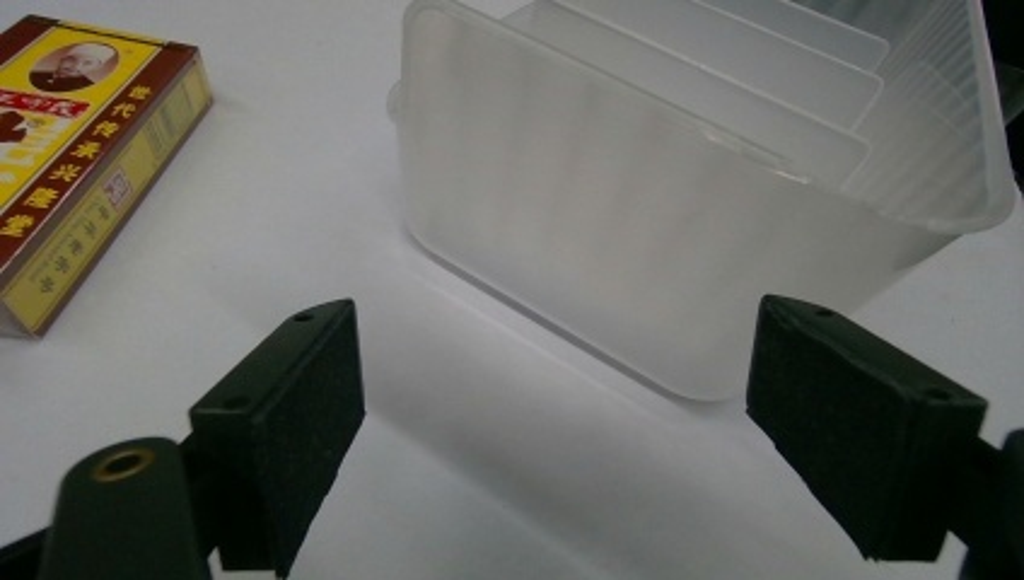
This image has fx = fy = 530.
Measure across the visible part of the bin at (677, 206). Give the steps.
True size ≈ 14.6 cm
Edges: (404, 200), (1013, 200)
Apparent size = 1013 − 404 = 609 px
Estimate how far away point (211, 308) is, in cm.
15.8
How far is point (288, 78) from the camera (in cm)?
23.7
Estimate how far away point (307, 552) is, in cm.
12.4
